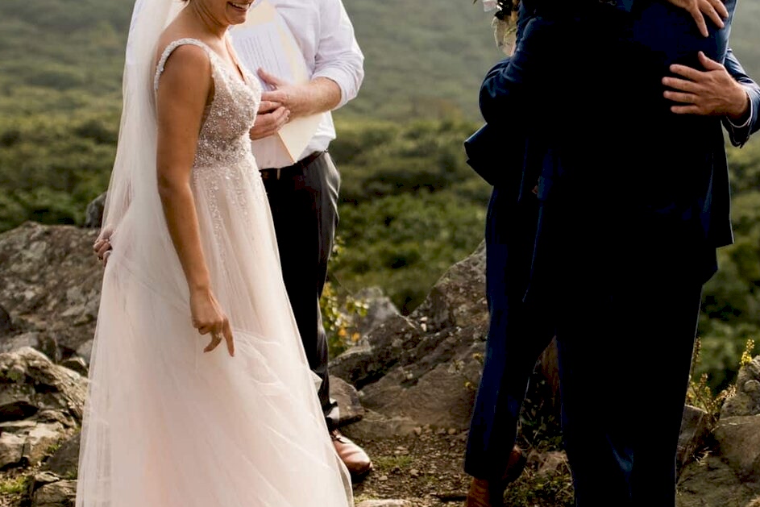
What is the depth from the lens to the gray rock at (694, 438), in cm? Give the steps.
Edge pixels: (693, 404), (682, 467)
True size across the view ≈ 30.5 cm
Size in pixels = √((693 − 682)² + (467 − 404)²) = 64 px
Focal length ≈ 1180 px
Distance = focal length × true size / size in pixels = 1180 × 30.5 / 64 = 562.3 cm
